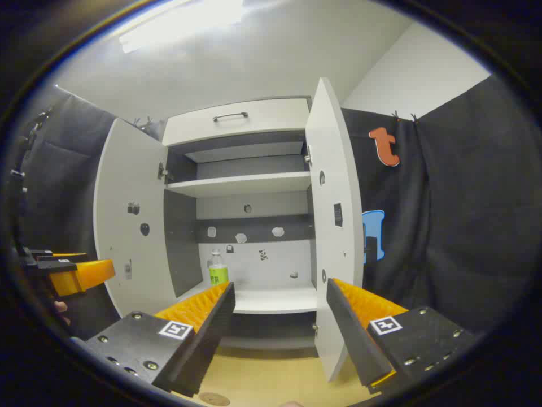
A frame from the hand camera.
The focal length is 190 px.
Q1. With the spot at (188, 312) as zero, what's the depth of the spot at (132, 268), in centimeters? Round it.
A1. 22 centimetres.

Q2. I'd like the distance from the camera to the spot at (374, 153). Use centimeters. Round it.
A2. 85 centimetres.

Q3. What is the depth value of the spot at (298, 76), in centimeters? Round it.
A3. 163 centimetres.

